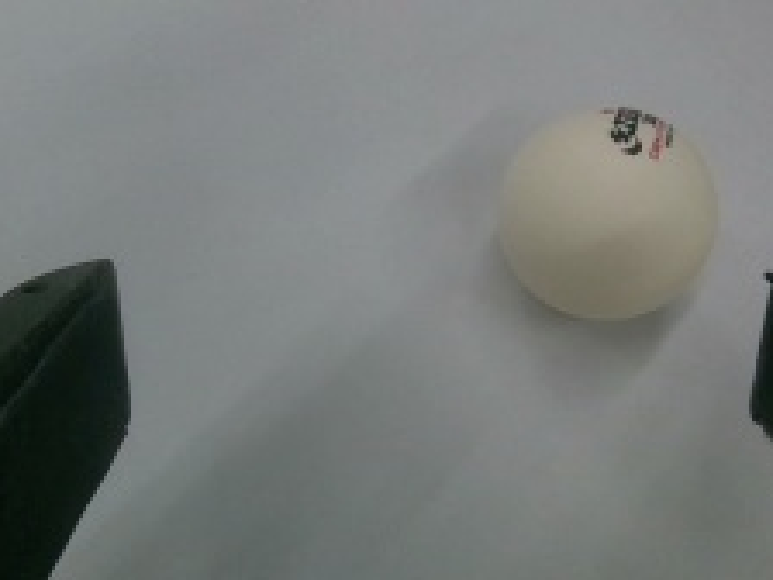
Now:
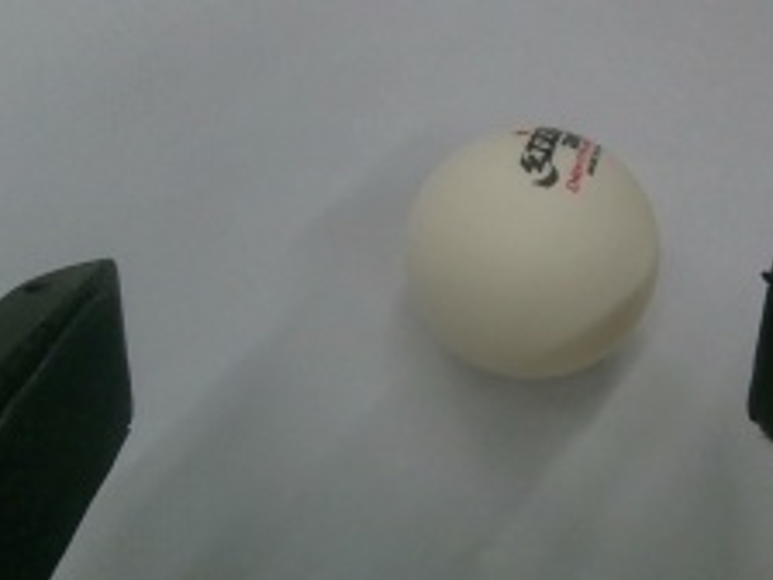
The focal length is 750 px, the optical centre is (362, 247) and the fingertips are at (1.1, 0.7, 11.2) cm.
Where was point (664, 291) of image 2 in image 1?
[714, 256]
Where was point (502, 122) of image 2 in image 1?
[580, 104]
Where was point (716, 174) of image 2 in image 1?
[755, 161]
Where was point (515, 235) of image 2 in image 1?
[606, 196]
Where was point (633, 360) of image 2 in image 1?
[682, 317]
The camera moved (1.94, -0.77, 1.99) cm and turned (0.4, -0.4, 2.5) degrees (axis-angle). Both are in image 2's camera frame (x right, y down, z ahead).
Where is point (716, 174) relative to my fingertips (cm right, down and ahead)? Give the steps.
Same point in image 1: (755, 161)
Lens distortion: small
Without the rotation = (755, 161) rotated by (-0.4, 0.4, -2.5) degrees = (757, 149)
Shift in x = 757 - 716 = 41 px
Pixels from centre = 757 - 362 = 395 px
Depth = (focal length * move right - pixels from centre * move ahead) / shift = (750 * 1.94 - 395 * 1.99) / 41 = (1455 - 786.05) / 41 = 668.95 / 41 = 16.3 cm
Right of the camera = (x - centre x) * depth / focal length = (716 - 362) * 16.3 / 750 = 7.7 cm
Down from the camera = (y - centre y) * depth / focal length = (174 - 247) * 16.3 / 750 = -1.6 cm
From the fingertips = (right, down, depth) - fingertips = (7.7, -1.6, 16.3) - (1.1, 0.7, 11.2) = (6.6, -2.3, 5.1) cm
Between the fingers? no
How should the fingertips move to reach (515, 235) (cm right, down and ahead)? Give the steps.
Same point in image 1: (606, 196)
Lens distortion: small
Without the rotation = (606, 196) rotated by (-0.4, 0.4, -2.5) degrees = (609, 190)
Shift in x = 609 - 515 = 94 px
Pixels from centre = 609 - 362 = 247 px
Depth = (focal length * move right - pixels from centre * move ahead) / shift = (750 * 1.94 - 247 * 1.99) / 94 = (1455 - 491.53) / 94 = 963.47 / 94 = 10.2 cm
Right of the camera = (x - centre x) * depth / focal length = (515 - 362) * 10.2 / 750 = 2.1 cm
Down from the camera = (y - centre y) * depth / focal length = (235 - 247) * 10.2 / 750 = -0.2 cm
From the fingertips = (right, down, depth) - fingertips = (2.1, -0.2, 10.2) - (1.1, 0.7, 11.2) = (1.0, -0.9, -1.0) cm
Between the fingers? maybe
